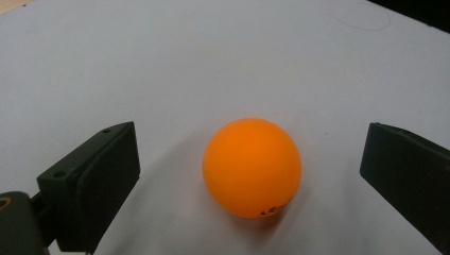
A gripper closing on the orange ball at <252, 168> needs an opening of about 38 mm.
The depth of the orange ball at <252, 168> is 81 mm.
